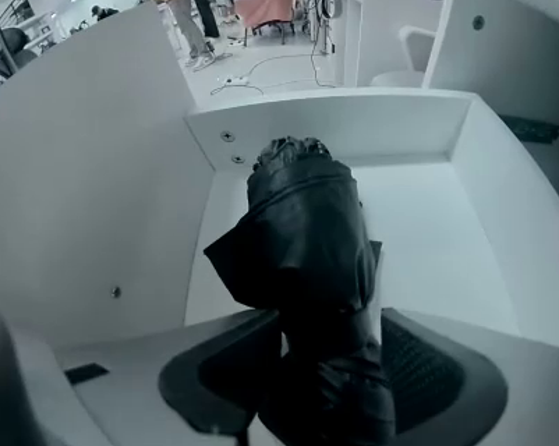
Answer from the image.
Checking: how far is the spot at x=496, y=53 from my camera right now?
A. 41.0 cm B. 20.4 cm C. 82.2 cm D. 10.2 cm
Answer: D
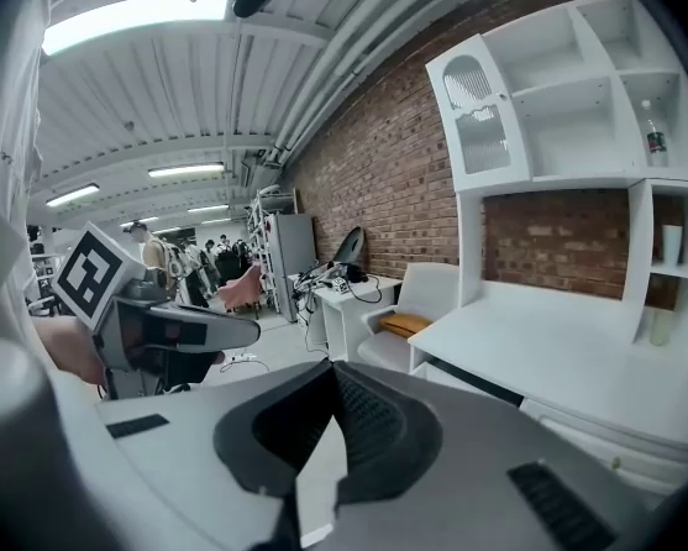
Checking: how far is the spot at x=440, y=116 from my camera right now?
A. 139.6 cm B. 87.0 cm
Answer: B
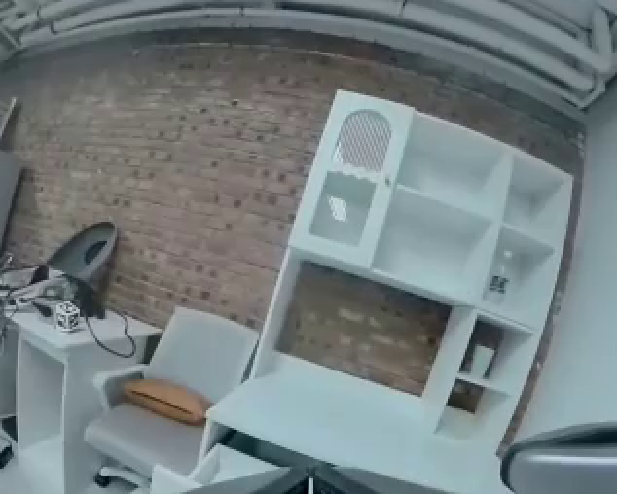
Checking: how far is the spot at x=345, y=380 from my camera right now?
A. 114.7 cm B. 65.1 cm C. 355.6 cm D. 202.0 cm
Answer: A
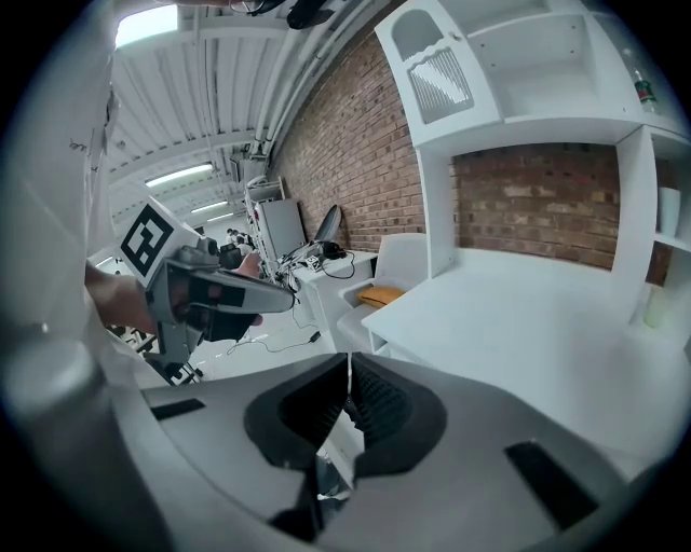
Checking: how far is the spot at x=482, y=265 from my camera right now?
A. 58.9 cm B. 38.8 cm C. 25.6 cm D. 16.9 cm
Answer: A
